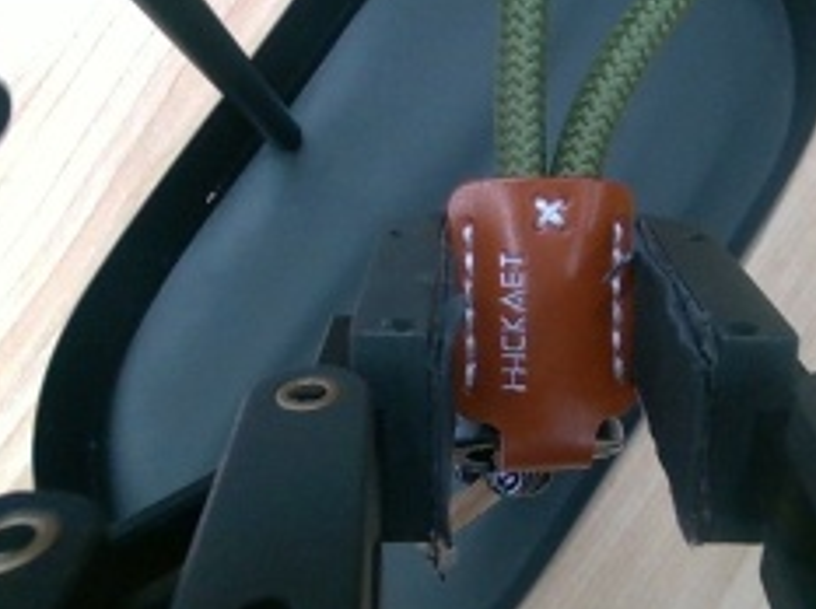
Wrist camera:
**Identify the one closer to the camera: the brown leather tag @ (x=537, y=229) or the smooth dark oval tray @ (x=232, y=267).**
brown leather tag

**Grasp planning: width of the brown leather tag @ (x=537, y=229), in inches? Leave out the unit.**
0.8

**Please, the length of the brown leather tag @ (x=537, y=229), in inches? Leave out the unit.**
1.4

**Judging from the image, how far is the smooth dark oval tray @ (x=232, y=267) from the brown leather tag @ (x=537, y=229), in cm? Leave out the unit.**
18.4

